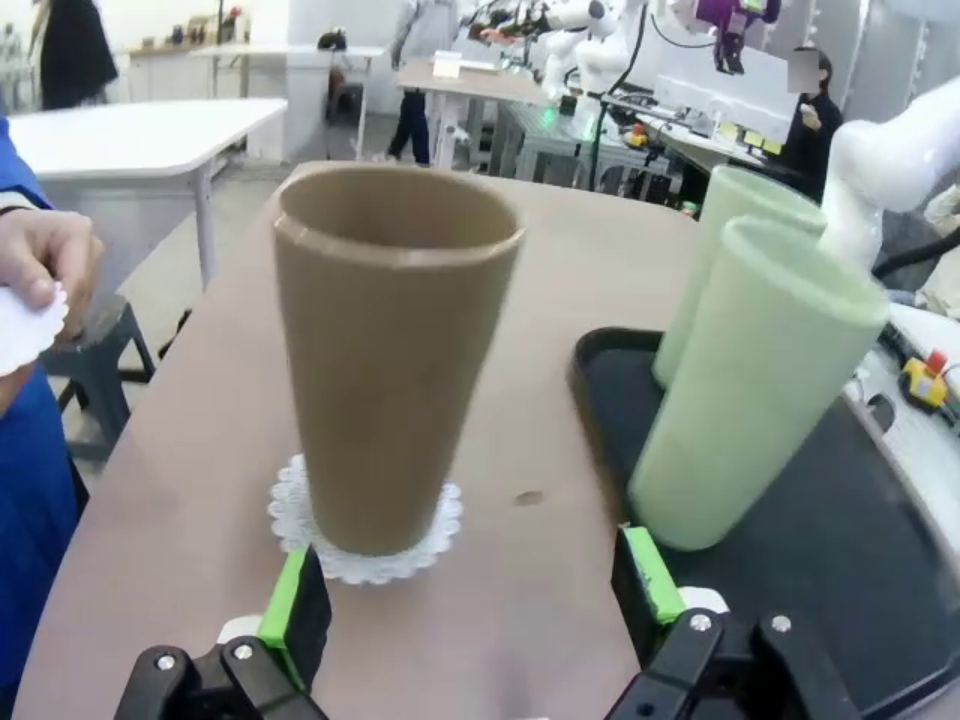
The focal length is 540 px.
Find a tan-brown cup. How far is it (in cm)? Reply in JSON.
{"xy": [390, 360], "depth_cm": 16.6}
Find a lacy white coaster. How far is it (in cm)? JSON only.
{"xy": [357, 566], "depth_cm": 24.0}
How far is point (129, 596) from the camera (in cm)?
19.7
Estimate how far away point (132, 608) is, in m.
0.19
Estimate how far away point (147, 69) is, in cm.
292.0
